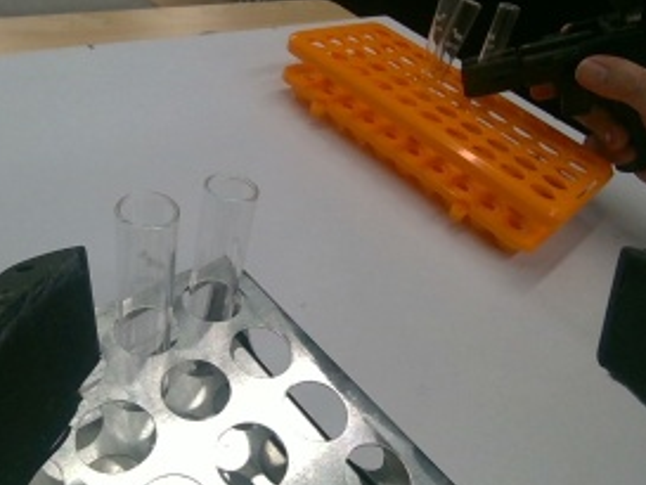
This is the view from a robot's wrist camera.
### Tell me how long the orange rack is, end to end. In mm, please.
240 mm

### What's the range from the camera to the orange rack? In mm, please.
339 mm

